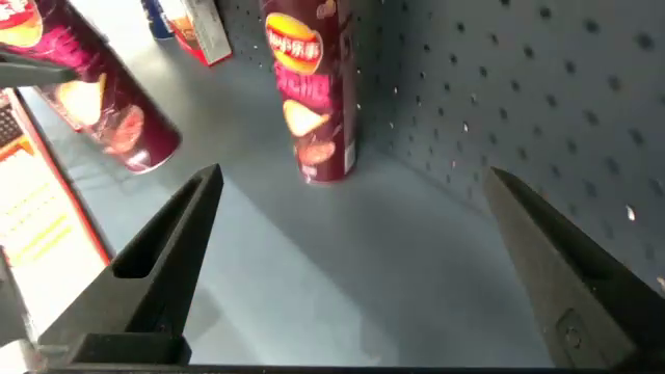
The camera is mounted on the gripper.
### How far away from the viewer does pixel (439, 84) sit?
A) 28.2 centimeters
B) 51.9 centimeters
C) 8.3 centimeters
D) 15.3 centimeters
A) 28.2 centimeters

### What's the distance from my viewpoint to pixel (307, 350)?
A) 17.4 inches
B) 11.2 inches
B) 11.2 inches

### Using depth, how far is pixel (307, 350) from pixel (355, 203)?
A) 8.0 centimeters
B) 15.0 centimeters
B) 15.0 centimeters

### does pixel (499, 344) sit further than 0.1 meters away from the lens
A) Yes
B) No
A) Yes

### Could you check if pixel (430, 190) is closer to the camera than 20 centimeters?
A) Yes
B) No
B) No

